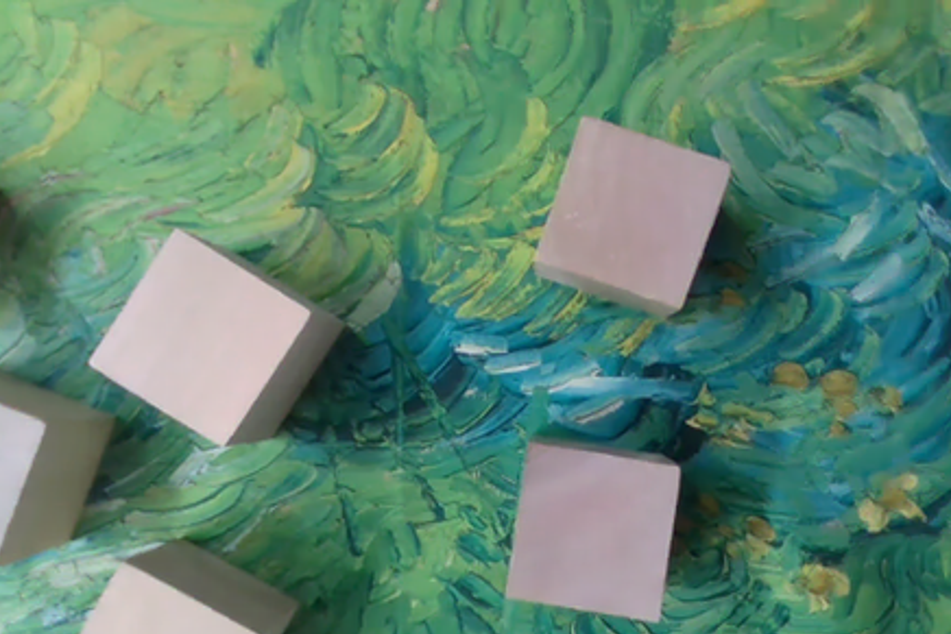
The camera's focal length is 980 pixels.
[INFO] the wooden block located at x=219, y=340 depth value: 36 centimeters
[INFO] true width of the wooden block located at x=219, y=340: 7 centimeters
